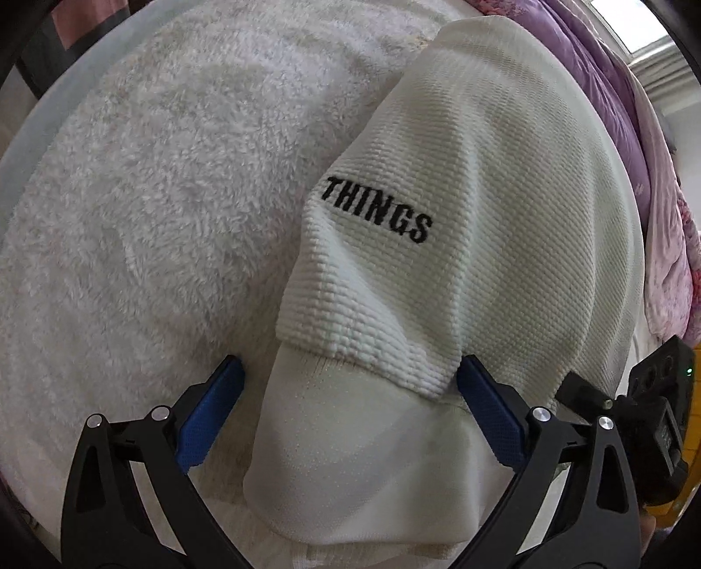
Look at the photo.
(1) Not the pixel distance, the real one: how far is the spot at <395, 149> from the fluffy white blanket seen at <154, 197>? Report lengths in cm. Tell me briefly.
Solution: Around 10.4 cm.
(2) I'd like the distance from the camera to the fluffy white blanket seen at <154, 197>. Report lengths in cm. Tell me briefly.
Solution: Its depth is about 9.0 cm.
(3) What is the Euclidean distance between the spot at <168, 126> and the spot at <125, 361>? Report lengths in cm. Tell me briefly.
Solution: roughly 11.1 cm
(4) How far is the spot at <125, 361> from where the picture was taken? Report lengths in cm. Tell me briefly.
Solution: The spot at <125, 361> sits about 8.3 cm away.
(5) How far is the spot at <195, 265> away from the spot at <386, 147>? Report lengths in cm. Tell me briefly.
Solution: Just about 8.8 cm.
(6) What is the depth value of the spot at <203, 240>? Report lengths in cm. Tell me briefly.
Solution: Around 9.6 cm.
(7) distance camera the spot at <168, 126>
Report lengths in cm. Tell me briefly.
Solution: I'd say 9.1 cm.
